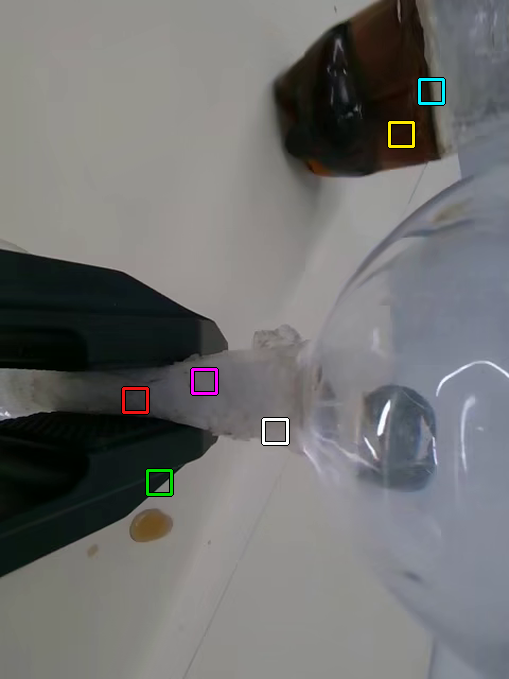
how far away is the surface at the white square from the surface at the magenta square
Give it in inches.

0.5

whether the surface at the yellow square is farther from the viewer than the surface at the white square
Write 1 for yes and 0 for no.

1

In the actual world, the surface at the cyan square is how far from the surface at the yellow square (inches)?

0.8

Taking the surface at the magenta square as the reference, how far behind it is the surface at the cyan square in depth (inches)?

4.3

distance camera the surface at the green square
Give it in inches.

2.7

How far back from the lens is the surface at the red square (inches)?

2.8

